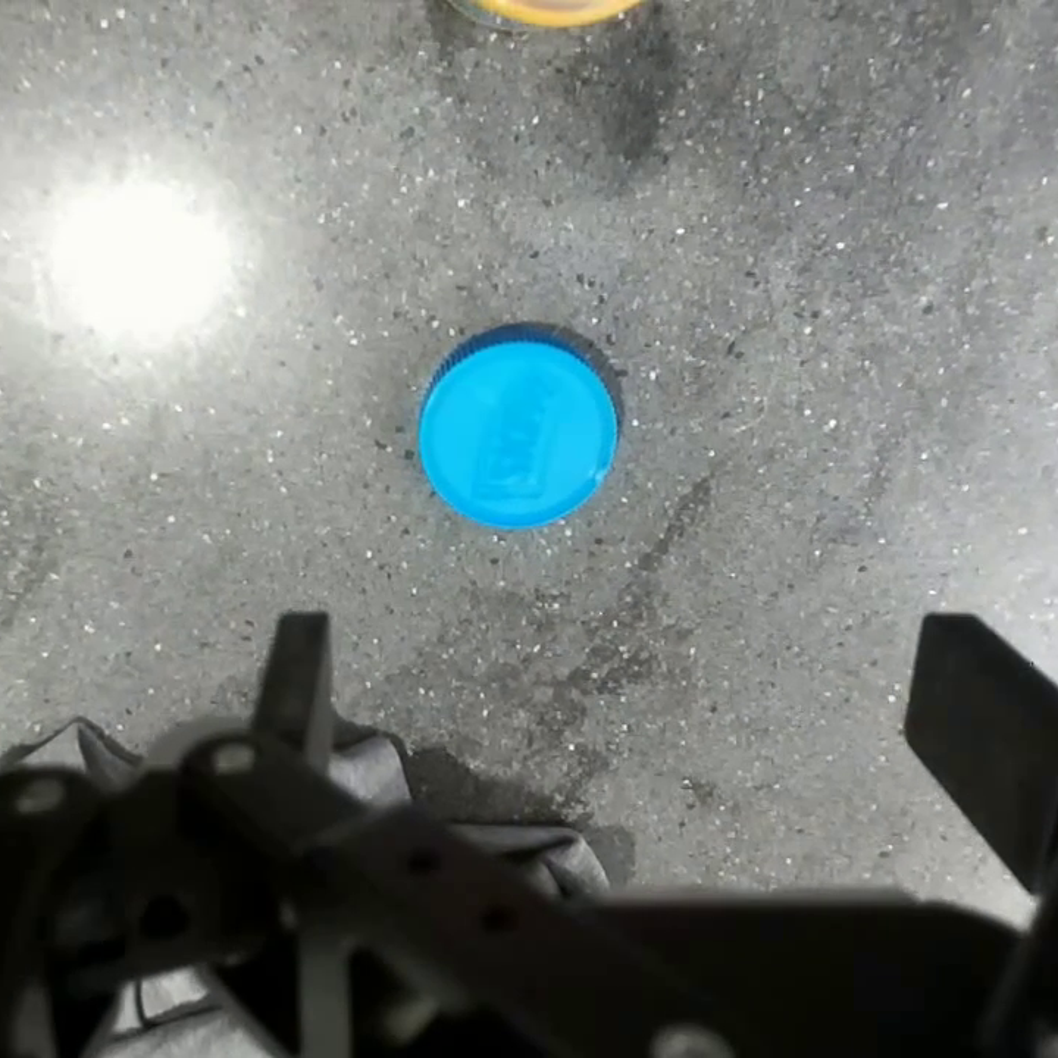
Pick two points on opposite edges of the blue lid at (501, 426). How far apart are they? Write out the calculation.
True span ≈ 7.3 cm
Endpoints: (418, 426), (619, 426)
Span in pixels = 619 - 418 = 201 px
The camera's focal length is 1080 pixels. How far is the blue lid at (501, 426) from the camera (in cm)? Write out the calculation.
Depth = focal length × true span / span in pixels = 1080 × 7.3 / 201 = 39.2 cm
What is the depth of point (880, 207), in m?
0.375
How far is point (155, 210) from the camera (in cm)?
37.2
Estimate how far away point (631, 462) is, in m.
0.412
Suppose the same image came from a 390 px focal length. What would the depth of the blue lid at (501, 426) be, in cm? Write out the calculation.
Depth = focal length × true span / span in pixels = 390 × 7.3 / 201 = 14.2 cm
